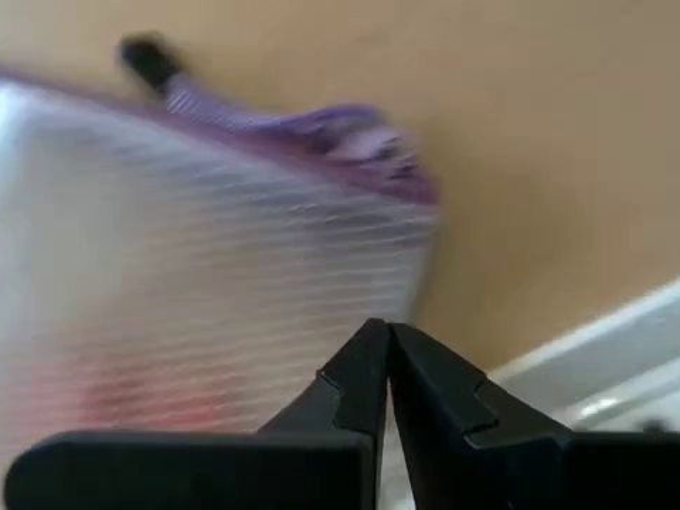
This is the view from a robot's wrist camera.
What depth would a depth sensor at the camera report for the spot at 166,145? Reply in plain English. It's 12.2 centimeters away.
What depth would a depth sensor at the camera report for the spot at 550,77? Reply in plain English. It's 9.1 centimeters away.
What depth would a depth sensor at the camera report for the spot at 638,38? Reply in plain English. It's 8.6 centimeters away.
What depth would a depth sensor at the camera report for the spot at 224,240? Reply in plain English. It's 12.2 centimeters away.
What depth would a depth sensor at the camera report for the spot at 653,53? Reply in plain English. It's 8.6 centimeters away.
